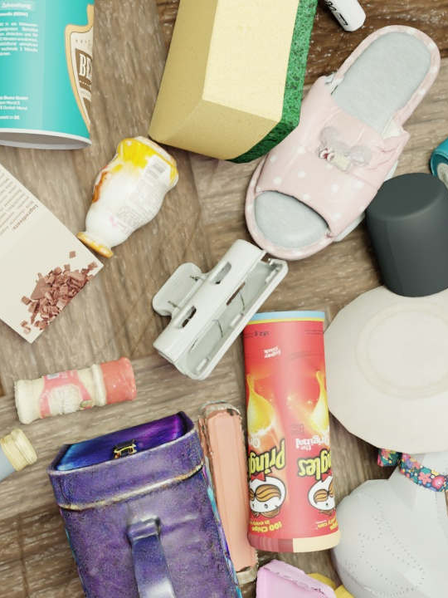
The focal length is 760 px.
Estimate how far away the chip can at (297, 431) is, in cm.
72.0
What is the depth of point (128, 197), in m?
0.656
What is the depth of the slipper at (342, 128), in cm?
72.6
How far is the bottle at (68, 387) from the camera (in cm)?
70.1
